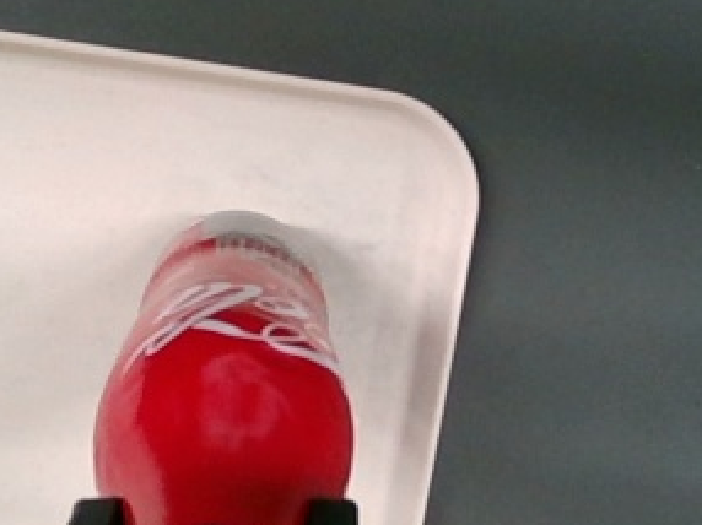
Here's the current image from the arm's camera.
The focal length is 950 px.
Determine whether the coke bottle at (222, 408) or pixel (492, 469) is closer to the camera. the coke bottle at (222, 408)
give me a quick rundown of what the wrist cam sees A red container with white script lettering is at the lower left, close to the camera, over a pale tray with rounded corners. The tray sits on a dark grey surface, and two black gripper tips show at the bottom edge.
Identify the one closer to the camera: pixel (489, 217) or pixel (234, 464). pixel (234, 464)
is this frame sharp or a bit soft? It's a bit soft, with fine detail like the lettering slightly blurred.
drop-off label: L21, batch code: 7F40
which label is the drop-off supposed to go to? The drop-off label is L21.
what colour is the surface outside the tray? Dark grey
